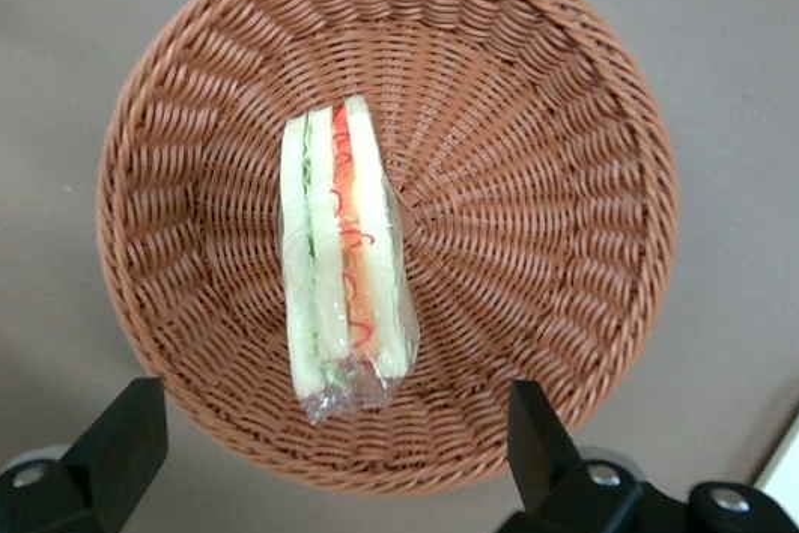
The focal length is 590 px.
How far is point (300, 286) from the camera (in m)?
0.253
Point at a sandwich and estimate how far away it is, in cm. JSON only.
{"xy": [342, 255], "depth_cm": 25.6}
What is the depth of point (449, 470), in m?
0.315
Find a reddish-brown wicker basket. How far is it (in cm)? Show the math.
Pixel: (531, 134)
Edge pixels: (136, 349), (637, 70)
Size in pixels = √((637 − 136)² + (349 − 70)²) = 573 px
Physical size ≈ 29.2 cm
Distance from the camera = focal length × physical size / size in pixels = 590 × 29.2 / 573 = 30.1 cm
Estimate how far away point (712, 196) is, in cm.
34.7
